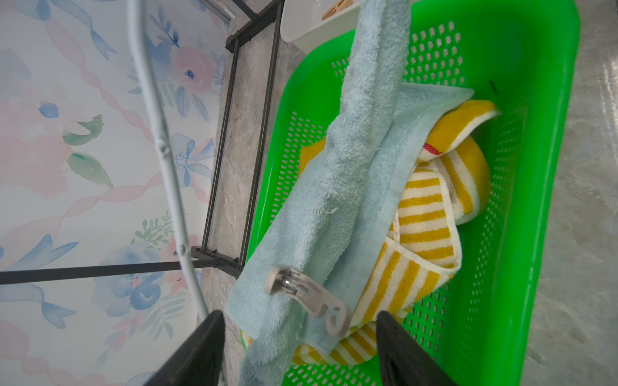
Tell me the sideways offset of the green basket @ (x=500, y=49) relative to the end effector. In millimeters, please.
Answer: Right: 159 millimeters
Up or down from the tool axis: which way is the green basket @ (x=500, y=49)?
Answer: Up
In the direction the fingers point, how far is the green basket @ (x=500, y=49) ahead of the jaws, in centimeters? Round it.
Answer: 14 centimeters
